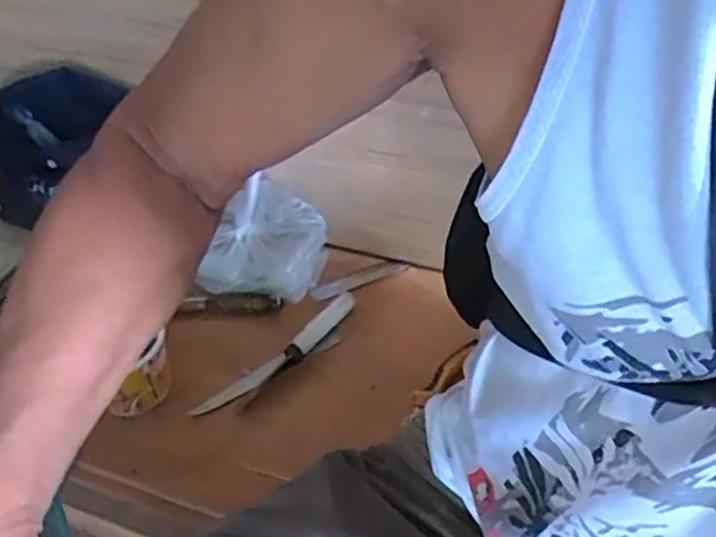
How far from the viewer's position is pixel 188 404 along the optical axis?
0.693 m

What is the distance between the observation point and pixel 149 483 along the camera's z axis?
637mm

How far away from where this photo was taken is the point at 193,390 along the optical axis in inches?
27.85

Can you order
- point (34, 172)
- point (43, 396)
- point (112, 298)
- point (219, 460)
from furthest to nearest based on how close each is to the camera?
point (34, 172) → point (219, 460) → point (112, 298) → point (43, 396)

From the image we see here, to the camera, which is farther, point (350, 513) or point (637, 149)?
point (350, 513)

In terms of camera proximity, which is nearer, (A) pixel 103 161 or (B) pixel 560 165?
(B) pixel 560 165

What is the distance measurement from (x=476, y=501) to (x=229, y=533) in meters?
0.164

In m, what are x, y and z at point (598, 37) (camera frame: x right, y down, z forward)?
(0.065, -0.062, 0.180)

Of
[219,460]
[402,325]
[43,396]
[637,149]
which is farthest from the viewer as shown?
[402,325]

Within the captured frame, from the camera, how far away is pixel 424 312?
29.07 inches

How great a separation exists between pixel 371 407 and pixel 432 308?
133mm

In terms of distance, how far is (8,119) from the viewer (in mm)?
858

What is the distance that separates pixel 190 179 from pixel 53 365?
0.114 m

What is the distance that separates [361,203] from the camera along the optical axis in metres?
0.782

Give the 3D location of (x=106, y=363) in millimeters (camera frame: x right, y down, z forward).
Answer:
(-117, 45, 317)

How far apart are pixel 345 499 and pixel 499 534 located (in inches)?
4.61

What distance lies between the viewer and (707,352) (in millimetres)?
208

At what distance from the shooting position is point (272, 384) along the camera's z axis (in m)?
0.700

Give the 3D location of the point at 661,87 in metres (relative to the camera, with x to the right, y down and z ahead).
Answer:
(0.078, -0.047, 0.171)

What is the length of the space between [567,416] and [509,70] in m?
0.180

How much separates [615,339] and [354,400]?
0.480 m

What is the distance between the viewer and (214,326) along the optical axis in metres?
0.746
